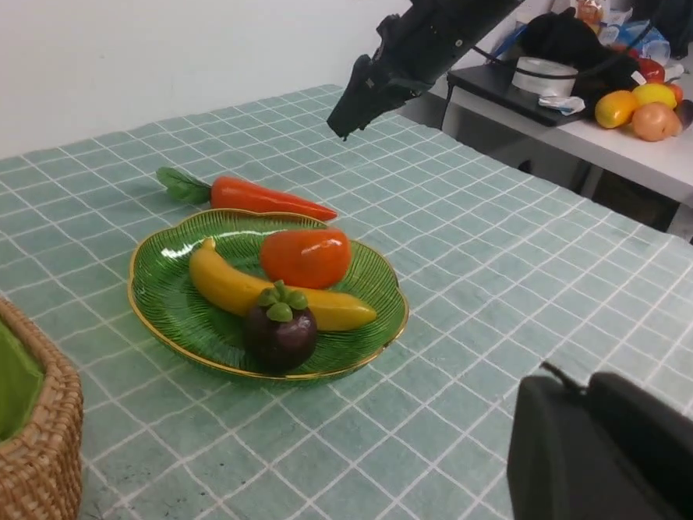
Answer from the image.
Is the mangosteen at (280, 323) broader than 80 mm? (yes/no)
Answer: no
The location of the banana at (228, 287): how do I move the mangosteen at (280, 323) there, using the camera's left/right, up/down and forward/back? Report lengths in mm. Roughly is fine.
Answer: left: 47; up: 25; forward: 61
